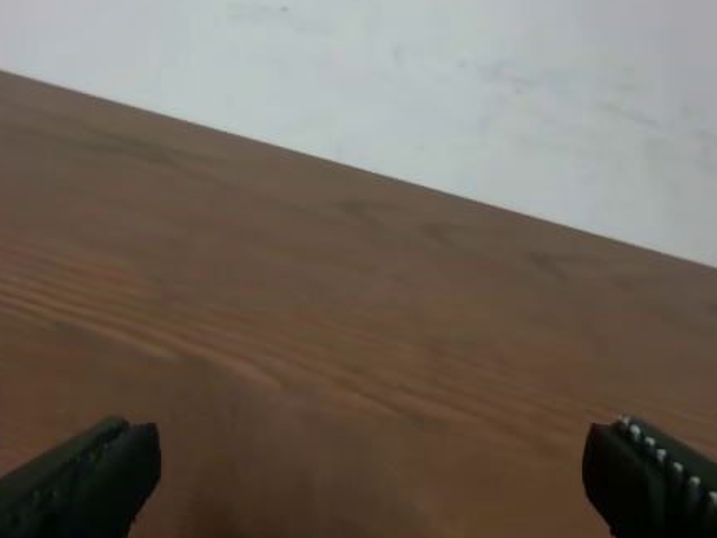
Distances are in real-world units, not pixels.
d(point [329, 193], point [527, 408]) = 295 millimeters
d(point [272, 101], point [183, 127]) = 104 millimeters
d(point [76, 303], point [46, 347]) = 40 millimeters
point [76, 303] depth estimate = 340 millimeters
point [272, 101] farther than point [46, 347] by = 284 millimeters
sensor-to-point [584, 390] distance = 383 millimeters
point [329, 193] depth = 548 millimeters
